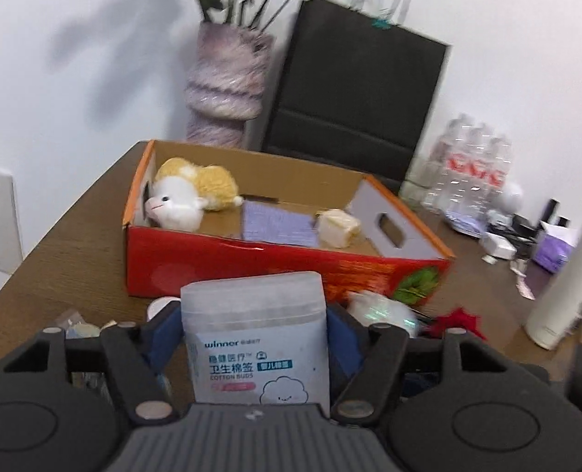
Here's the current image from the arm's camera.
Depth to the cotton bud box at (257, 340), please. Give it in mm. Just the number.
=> 126
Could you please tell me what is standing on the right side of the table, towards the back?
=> Clear plastic bottles
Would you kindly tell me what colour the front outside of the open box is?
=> Red
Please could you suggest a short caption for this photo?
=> Robot gripper at a cluttered table
